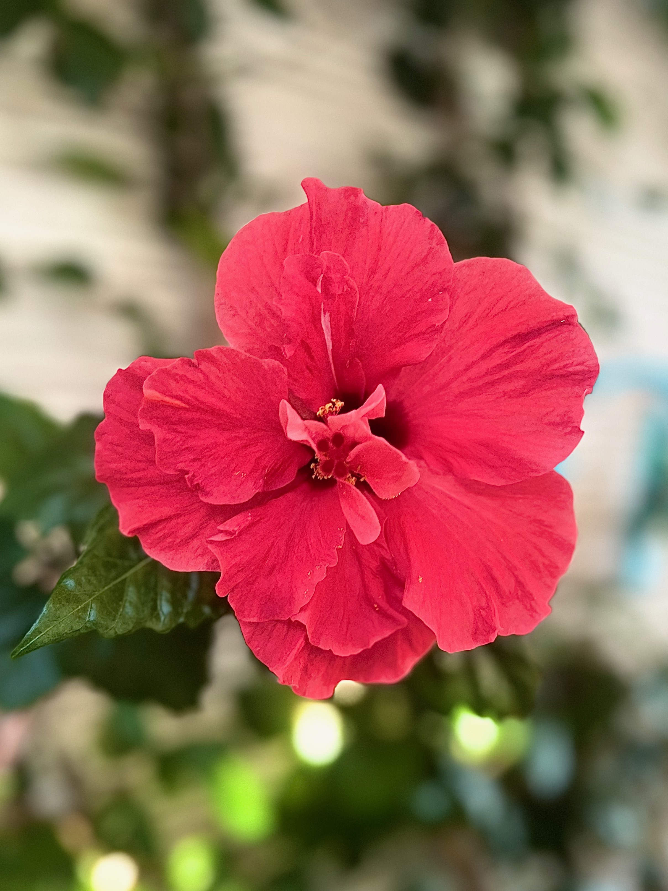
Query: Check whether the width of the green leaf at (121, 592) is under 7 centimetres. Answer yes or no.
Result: yes
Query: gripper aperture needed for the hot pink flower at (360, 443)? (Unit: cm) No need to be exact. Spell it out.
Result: eleven centimetres
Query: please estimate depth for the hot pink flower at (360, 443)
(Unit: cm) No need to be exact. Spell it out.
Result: eighteen centimetres
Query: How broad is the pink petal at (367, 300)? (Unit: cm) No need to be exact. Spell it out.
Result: six centimetres
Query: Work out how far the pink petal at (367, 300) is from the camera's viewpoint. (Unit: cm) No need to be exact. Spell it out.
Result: nineteen centimetres
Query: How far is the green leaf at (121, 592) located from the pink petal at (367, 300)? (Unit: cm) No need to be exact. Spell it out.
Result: nine centimetres
